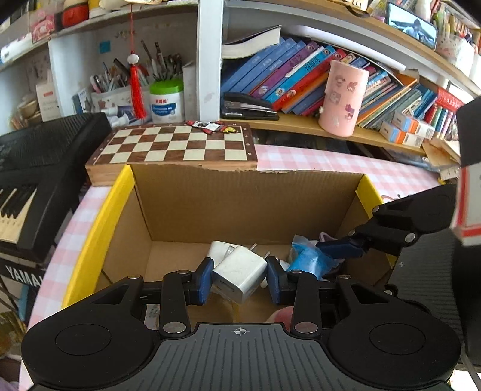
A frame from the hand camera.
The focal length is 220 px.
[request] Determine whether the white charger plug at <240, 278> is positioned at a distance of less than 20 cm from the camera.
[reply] yes
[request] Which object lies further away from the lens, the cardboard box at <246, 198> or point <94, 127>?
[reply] point <94, 127>
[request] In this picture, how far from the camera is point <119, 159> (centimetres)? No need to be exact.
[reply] 31 cm
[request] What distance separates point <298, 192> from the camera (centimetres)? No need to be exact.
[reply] 21 cm
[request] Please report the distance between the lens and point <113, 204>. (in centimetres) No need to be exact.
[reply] 15 cm
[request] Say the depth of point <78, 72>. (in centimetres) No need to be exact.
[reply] 43 cm
